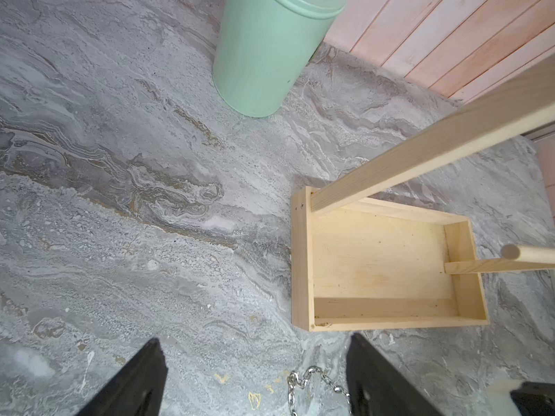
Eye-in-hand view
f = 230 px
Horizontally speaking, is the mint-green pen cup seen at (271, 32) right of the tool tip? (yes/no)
yes
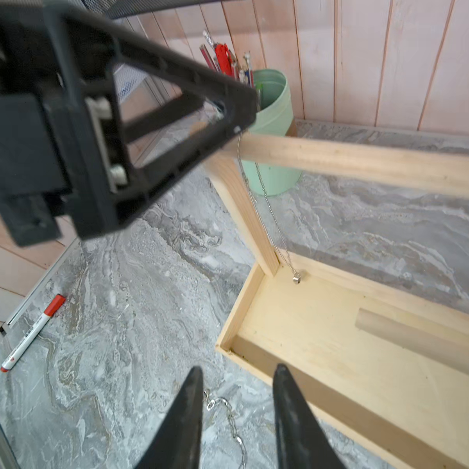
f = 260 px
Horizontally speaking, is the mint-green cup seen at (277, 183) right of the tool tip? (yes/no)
yes
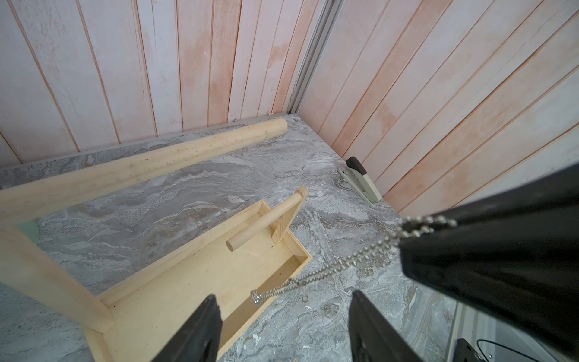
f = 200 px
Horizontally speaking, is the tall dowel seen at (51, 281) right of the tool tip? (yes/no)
no
